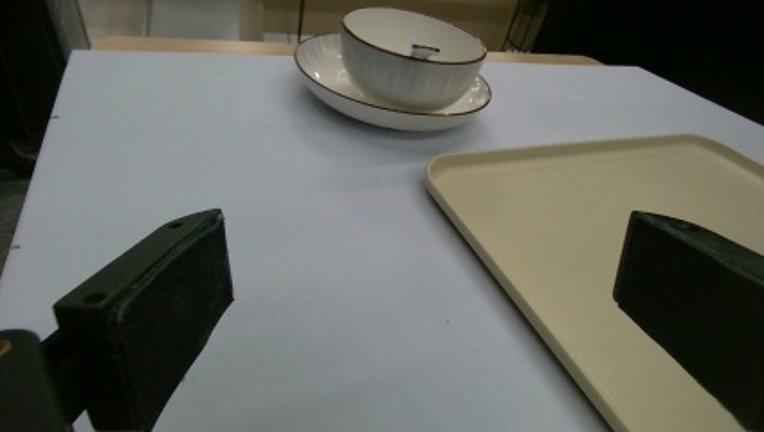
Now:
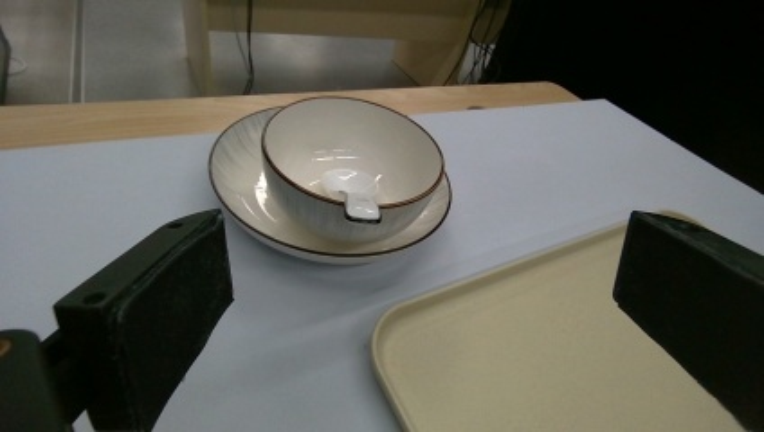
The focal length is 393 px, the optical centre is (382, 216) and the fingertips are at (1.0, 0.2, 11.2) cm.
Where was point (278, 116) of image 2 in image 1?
[354, 12]
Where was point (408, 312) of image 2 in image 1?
[456, 162]
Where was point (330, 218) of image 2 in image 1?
[396, 71]
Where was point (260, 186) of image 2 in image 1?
[339, 74]
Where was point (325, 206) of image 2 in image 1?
[393, 59]
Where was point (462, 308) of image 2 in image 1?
[501, 170]
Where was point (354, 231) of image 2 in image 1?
[414, 84]
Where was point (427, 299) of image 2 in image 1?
[472, 156]
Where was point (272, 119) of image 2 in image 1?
[351, 11]
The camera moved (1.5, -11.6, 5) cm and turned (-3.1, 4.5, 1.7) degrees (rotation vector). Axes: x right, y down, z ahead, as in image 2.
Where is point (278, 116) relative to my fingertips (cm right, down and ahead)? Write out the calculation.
Same point in image 1: (354, 12)
Lens distortion: small
With the camera's turn undone = (354, 12) rotated by (3.1, -4.5, -1.7) degrees = (315, -16)
Shift in y = -16 - 116 = -132 px
Pixels from centre = -16 - 216 = -232 px
Depth = (focal length · move down - pixels from centre · move ahead) / shift = (393 · (-11.6) - (-232) · 5) / (-132) = (-4558.8 - (-1160)) / (-132) = -3398.8 / (-132) = 25.7 cm
Right of the camera = (x - centre x) · depth / focal length = (278 - 382) · 25.7 / 393 = -6.8 cm
Down from the camera = (y - centre y) · depth / focal length = (116 - 216) · 25.7 / 393 = -6.5 cm
From the fingertips = (right, down, depth) - fingertips = (-6.8, -6.5, 25.7) - (1.0, 0.2, 11.2) = (-7.8, -6.7, 14.5) cm
Is that point where the fingertips would close? no
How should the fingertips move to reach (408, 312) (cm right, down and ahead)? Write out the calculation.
Same point in image 1: (456, 162)
Lens distortion: small
With the camera's turn undone = (456, 162) rotated by (3.1, -4.5, -1.7) degrees = (423, 139)
Shift in y = 139 - 312 = -173 px
Pixels from centre = 139 - 216 = -77 px
Depth = (focal length · move down - pixels from centre · move ahead) / shift = (393 · (-11.6) - (-77) · 5) / (-173) = (-4558.8 - (-385)) / (-173) = -4173.8 / (-173) = 24.1 cm
Right of the camera = (x - centre x) · depth / focal length = (408 - 382) · 24.1 / 393 = 1.6 cm
Down from the camera = (y - centre y) · depth / focal length = (312 - 216) · 24.1 / 393 = 5.9 cm
From the fingertips = (right, down, depth) - fingertips = (1.6, 5.9, 24.1) - (1.0, 0.2, 11.2) = (0.6, 5.7, 12.9) cm
Is that point where the fingertips would close? no
